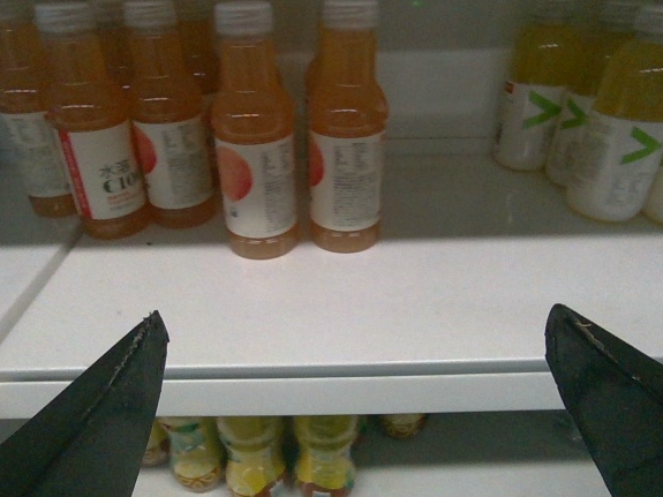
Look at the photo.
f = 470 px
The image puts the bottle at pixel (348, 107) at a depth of 35 cm.
